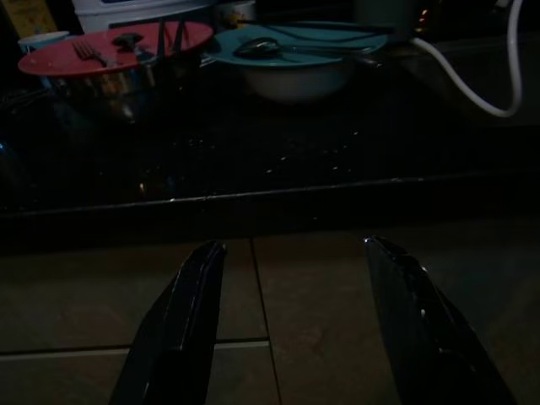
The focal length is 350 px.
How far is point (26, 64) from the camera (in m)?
0.377
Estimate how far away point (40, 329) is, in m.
0.423
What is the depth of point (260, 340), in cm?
44.9
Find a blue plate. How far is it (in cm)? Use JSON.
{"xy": [229, 40], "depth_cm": 45.2}
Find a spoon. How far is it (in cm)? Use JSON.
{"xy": [265, 46], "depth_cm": 41.3}
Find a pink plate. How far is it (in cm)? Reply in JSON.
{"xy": [55, 61], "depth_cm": 41.7}
